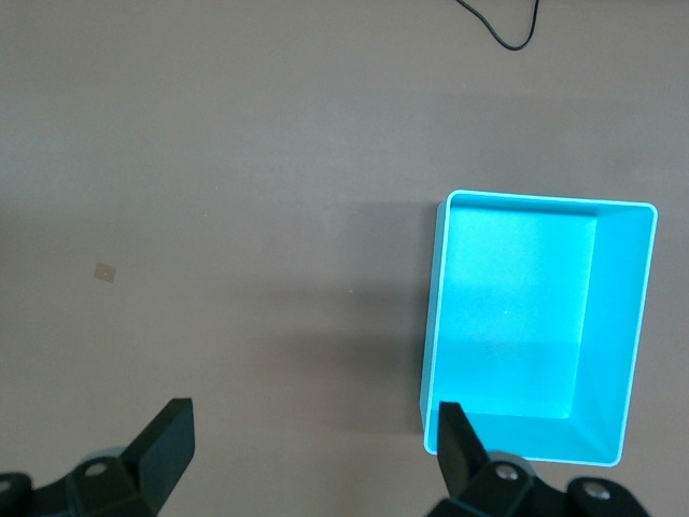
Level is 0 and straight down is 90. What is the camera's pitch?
About 85 deg.

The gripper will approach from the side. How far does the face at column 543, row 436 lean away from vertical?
About 3 deg.

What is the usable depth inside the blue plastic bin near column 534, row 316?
About 10.1 cm.

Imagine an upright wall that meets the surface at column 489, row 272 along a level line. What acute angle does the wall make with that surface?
About 90 deg.

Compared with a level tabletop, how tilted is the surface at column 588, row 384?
About 89 deg.

